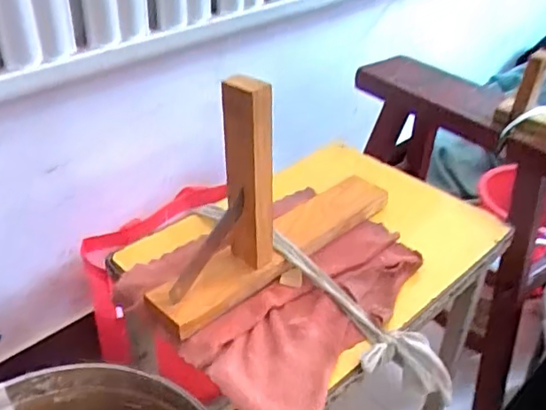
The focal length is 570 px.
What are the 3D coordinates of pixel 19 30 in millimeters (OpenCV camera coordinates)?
(-261, -180, 589)

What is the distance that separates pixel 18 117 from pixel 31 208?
0.139 m

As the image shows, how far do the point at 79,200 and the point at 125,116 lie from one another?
0.127 meters

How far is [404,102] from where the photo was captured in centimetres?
93.6

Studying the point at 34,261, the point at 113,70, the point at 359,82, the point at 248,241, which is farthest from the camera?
the point at 359,82

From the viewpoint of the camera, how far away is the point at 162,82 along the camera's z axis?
738 mm

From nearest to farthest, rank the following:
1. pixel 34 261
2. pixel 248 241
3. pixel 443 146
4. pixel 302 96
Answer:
1. pixel 248 241
2. pixel 34 261
3. pixel 302 96
4. pixel 443 146

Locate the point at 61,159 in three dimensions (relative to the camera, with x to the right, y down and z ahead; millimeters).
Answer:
(-252, -54, 681)

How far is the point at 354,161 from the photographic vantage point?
64.8 centimetres

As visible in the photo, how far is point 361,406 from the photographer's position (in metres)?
0.863

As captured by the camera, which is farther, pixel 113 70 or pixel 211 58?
pixel 211 58

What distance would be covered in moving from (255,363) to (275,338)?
1.08 inches

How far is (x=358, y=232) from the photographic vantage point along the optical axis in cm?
54.6

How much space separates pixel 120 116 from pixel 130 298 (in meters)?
0.318

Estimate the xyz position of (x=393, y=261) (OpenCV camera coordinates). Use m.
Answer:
(0.109, 0.051, 0.513)

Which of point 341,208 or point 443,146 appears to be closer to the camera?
point 341,208

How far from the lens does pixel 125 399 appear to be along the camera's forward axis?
0.563 metres

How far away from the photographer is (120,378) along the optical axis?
0.553m

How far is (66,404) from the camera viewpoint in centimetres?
57.1

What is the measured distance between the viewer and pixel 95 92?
0.654 m

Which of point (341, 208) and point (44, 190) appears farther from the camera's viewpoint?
point (44, 190)

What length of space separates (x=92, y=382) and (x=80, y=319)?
321 mm

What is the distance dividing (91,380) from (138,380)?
51mm
